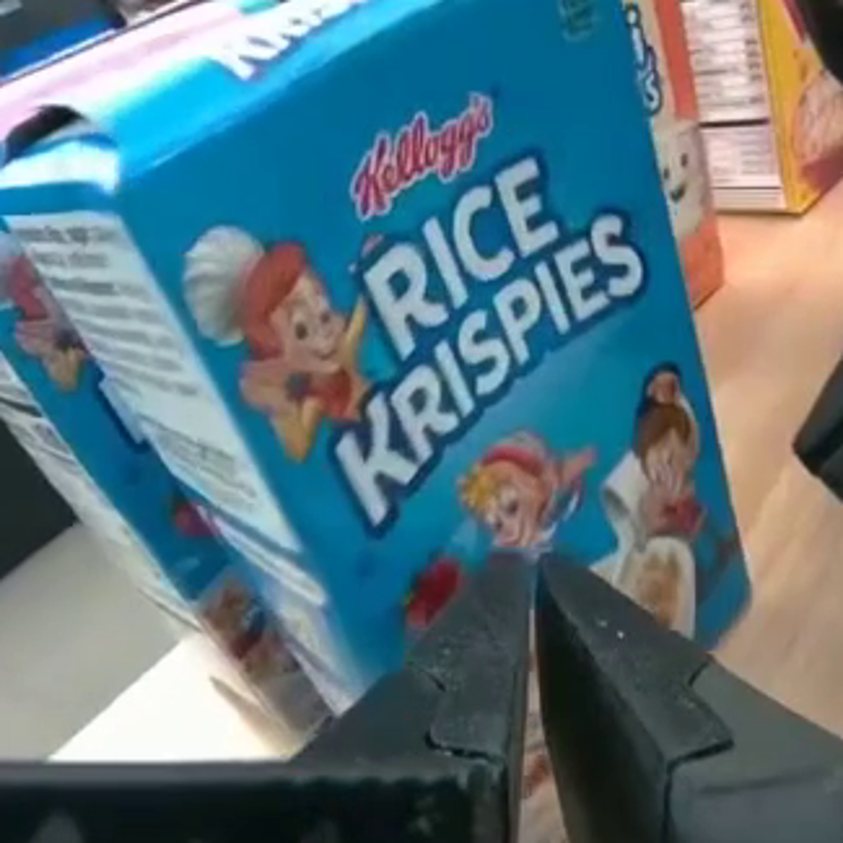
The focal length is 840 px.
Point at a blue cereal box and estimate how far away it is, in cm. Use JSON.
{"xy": [351, 216], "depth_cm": 8.6}
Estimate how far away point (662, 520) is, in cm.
13.2
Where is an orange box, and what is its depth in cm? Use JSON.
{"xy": [686, 172], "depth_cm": 23.7}
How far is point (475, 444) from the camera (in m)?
0.10
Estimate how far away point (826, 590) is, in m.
0.16
